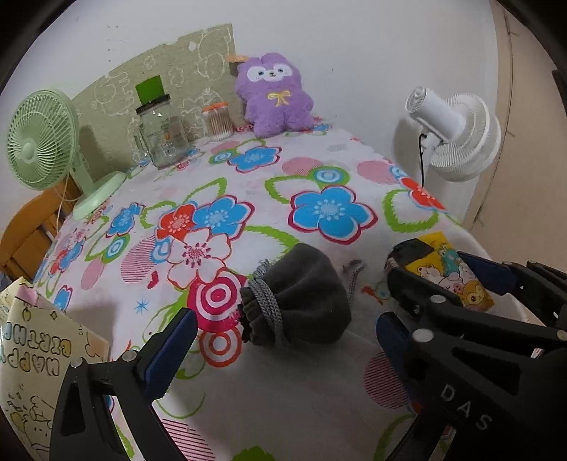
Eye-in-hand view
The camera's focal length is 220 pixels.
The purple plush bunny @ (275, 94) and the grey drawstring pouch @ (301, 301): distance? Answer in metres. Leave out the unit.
0.386
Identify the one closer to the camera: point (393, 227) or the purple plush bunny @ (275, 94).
point (393, 227)
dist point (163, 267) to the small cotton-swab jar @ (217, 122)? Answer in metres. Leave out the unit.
0.347
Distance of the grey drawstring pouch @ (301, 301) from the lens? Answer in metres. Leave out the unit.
0.103
